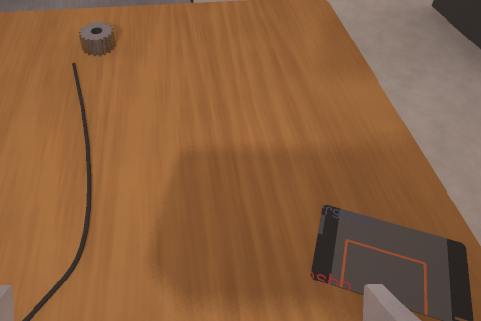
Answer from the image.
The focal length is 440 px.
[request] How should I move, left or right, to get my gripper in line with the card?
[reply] right
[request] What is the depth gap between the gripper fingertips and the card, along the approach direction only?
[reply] 130 mm
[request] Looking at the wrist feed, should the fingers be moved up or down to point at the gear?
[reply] up
